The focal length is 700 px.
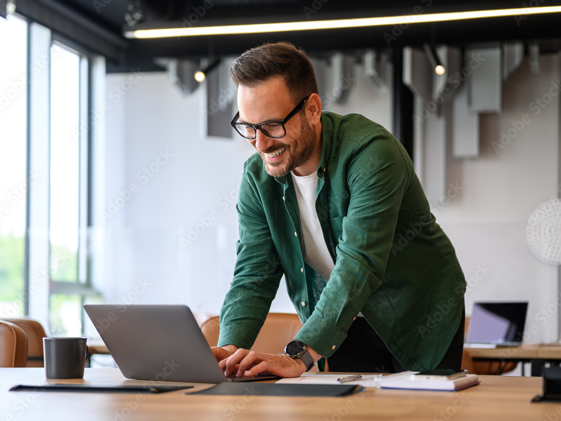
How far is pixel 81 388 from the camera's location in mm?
1248

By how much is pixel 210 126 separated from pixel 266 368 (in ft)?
16.3

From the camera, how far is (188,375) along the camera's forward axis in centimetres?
136

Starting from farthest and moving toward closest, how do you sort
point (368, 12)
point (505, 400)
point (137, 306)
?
point (368, 12), point (137, 306), point (505, 400)

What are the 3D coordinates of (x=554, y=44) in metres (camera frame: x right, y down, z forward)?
(2.27, -1.37, 5.84)

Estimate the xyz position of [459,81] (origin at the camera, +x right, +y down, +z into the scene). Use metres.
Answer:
(1.49, -1.08, 5.88)

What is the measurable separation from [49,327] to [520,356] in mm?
4033

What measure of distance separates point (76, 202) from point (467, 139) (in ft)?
11.6

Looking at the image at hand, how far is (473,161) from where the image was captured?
604cm

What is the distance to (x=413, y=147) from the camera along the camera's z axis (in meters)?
6.04

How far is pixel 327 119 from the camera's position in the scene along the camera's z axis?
1841mm

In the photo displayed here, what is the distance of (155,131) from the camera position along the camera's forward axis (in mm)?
6635

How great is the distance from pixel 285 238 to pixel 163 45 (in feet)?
15.9

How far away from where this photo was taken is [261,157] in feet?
5.99

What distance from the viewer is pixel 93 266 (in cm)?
638

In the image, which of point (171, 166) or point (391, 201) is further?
point (171, 166)

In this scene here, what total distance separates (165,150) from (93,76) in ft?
3.17

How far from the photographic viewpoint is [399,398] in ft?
3.68

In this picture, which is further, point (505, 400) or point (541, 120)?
point (541, 120)

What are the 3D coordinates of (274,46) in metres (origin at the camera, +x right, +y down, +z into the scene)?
(-0.02, -0.39, 1.69)

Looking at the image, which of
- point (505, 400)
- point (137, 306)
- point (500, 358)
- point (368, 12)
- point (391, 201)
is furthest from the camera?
point (368, 12)

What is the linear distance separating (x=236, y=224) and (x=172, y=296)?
869mm

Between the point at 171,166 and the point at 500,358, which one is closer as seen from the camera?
the point at 500,358
